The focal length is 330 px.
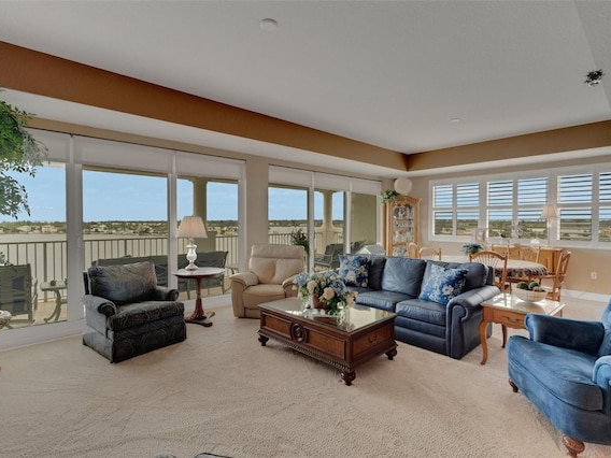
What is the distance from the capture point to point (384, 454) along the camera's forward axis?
190 cm

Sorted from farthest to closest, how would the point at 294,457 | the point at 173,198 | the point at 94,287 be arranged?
1. the point at 173,198
2. the point at 94,287
3. the point at 294,457

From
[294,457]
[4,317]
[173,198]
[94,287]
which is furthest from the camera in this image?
[173,198]

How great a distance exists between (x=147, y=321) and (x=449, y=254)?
644 cm

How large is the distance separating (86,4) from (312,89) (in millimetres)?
2136

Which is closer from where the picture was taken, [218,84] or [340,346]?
[340,346]

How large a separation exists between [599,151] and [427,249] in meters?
2.96

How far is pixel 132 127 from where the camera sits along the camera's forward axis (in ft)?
12.8

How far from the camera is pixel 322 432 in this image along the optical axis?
209cm

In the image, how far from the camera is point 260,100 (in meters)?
4.02

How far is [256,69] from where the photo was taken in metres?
3.16

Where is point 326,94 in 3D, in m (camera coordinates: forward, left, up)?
(3.78, -0.24, 1.56)

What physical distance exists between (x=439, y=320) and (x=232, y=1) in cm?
322

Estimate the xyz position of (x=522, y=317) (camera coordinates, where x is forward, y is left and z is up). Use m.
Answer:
(2.75, -1.81, -0.74)

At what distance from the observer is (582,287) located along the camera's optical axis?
583 cm

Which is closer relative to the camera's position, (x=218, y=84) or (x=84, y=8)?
(x=84, y=8)

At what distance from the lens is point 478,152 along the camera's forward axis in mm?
6092

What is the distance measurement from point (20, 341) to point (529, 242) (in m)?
7.97

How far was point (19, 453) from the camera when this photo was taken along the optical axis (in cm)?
189

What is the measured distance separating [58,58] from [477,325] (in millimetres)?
4793

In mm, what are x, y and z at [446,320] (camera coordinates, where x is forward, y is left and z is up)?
(3208, -1379, -898)

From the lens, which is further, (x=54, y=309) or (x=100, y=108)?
(x=54, y=309)

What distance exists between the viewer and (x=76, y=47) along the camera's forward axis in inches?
109
